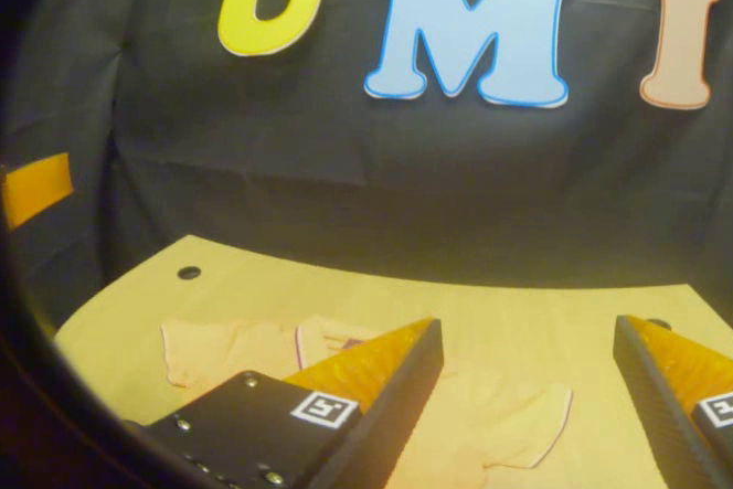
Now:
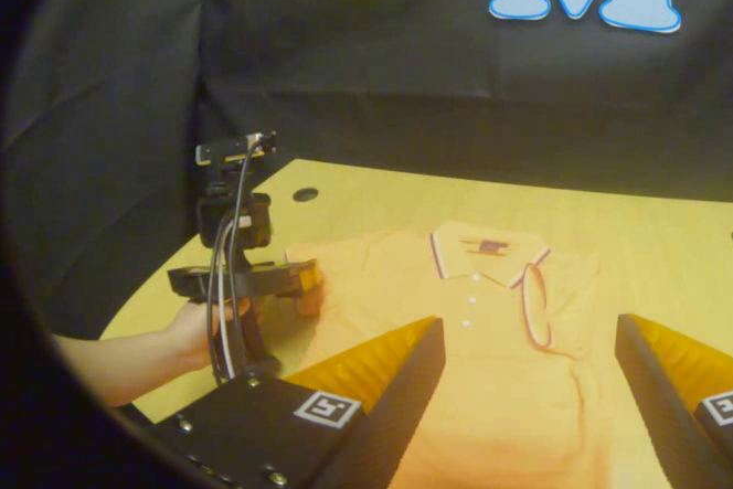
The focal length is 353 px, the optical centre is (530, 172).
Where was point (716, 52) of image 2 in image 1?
[614, 123]
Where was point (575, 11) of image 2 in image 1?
[452, 88]
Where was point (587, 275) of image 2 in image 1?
[454, 388]
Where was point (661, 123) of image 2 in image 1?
[552, 207]
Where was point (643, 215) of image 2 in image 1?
[532, 312]
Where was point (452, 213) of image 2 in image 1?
[321, 310]
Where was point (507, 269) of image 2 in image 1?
hidden
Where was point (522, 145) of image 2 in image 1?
[400, 235]
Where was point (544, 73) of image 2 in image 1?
[418, 156]
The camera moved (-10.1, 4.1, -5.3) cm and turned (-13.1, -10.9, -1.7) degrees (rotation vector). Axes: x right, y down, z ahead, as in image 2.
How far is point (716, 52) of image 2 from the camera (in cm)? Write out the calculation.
Match in image 1: (614, 123)
Lens distortion: too large to triangulate
Depth by eye ≈ 57.2 cm
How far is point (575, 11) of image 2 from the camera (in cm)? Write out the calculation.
Match in image 1: (452, 88)
Lens distortion: too large to triangulate
Depth by eye ≈ 57.9 cm
